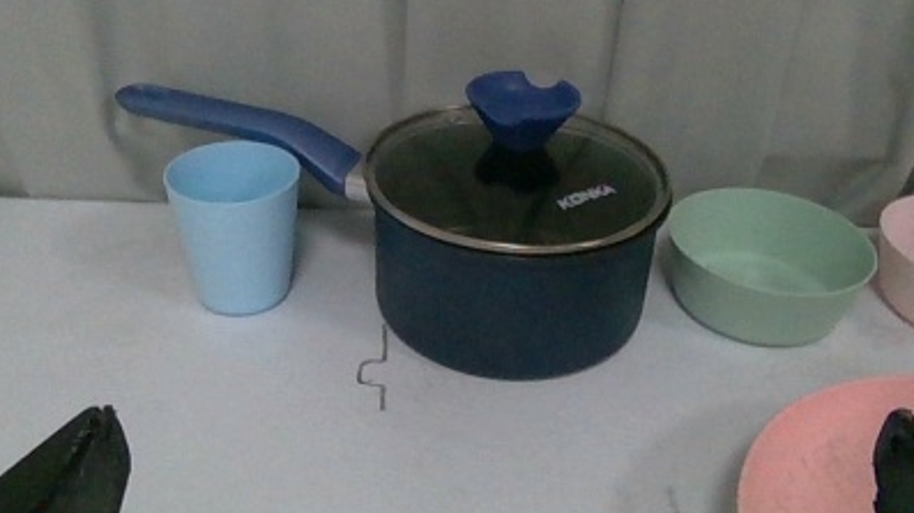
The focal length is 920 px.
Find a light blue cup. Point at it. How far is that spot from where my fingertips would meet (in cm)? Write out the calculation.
Where the fingertips would meet: at (478, 416), depth ~ 10.2 cm
Light blue cup: at (238, 180), depth ~ 56.1 cm
Forward = object depth - fingertip depth = 56.1 - 10.2 = 45.9 cm
Right of the fingertips ~ -10.6 cm
Down from the fingertips ~ -4.7 cm
Distance = sqrt(forward**2 + right**2 + down**2) = sqrt(45.9**2 + (-10.6)**2 + (-4.7)**2) = 47.3 cm
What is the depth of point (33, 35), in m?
0.563
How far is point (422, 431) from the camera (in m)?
0.470
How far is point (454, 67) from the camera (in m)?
0.569
